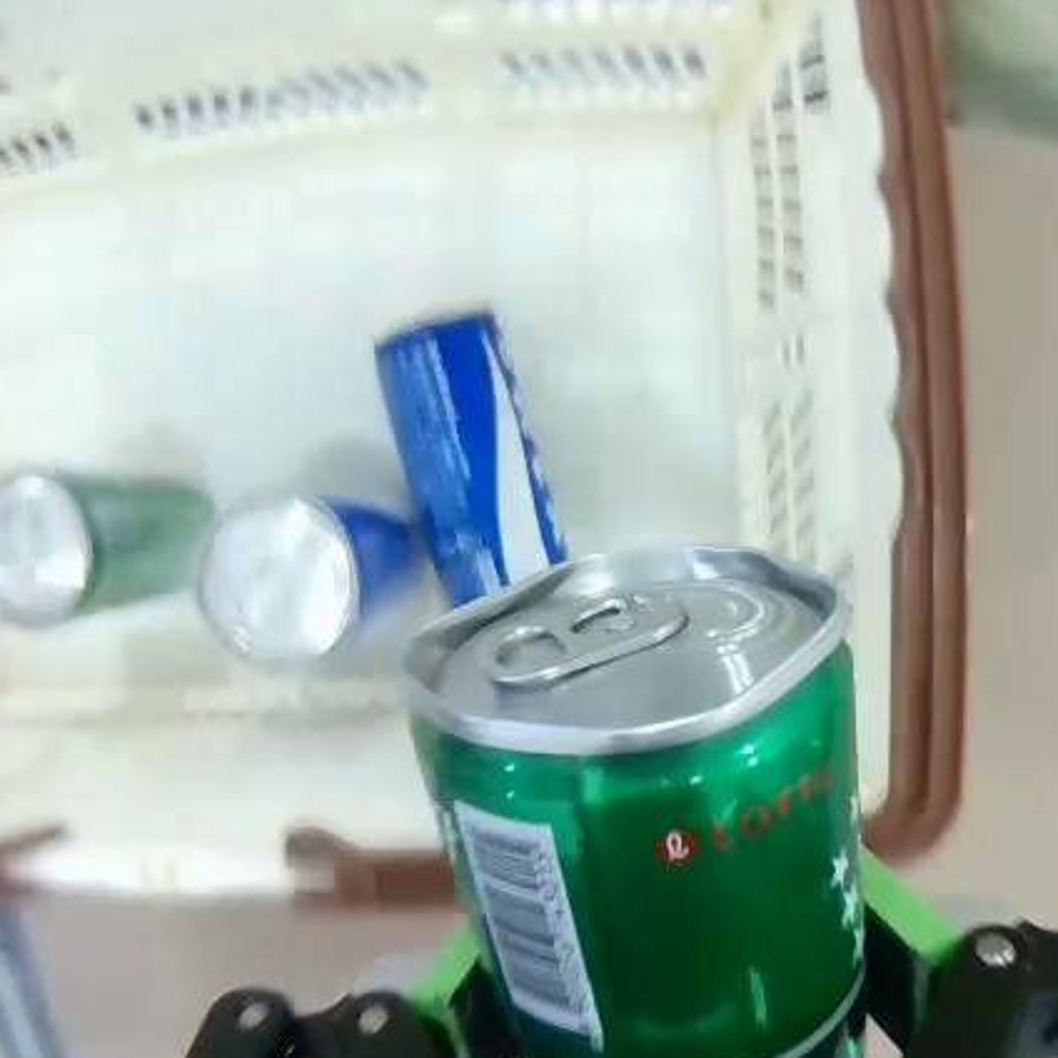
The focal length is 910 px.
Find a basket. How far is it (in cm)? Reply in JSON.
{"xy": [150, 198], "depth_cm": 34.2}
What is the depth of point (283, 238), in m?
0.35
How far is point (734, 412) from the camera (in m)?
0.38
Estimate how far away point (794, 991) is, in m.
0.10
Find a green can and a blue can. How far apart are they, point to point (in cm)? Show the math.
Green can: at (63, 547), depth ~ 23.3 cm
Blue can: at (295, 567), depth ~ 24.4 cm
Gap across the image ~ 7.7 cm
Depth gap = 24.4 - 23.3 = 1.1 cm
Straight-line distance = sqrt(gap across the image**2 + depth gap**2) = sqrt(7.7**2 + 1.1**2) = 7.8 cm
